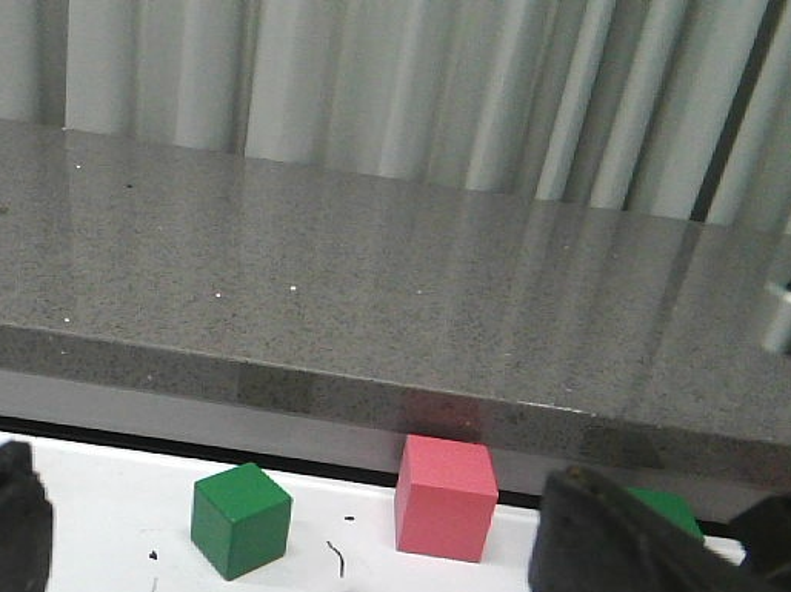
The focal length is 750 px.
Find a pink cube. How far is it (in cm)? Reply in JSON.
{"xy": [447, 498], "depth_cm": 51.0}
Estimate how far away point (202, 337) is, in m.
0.587
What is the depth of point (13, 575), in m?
0.091
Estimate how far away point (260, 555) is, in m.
0.499
